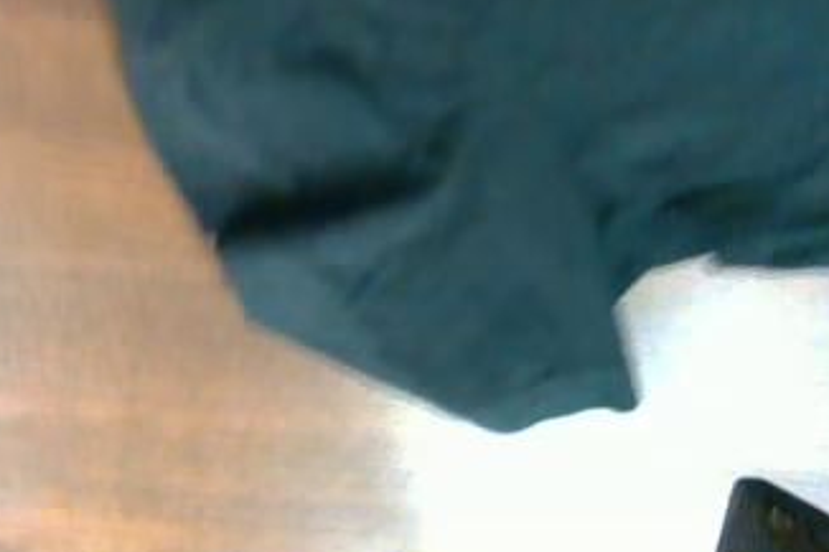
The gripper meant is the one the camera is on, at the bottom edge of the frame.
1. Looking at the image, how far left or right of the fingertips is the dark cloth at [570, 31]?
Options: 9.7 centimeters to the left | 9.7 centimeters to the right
9.7 centimeters to the right
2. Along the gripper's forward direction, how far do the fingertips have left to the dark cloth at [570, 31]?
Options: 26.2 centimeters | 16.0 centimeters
26.2 centimeters
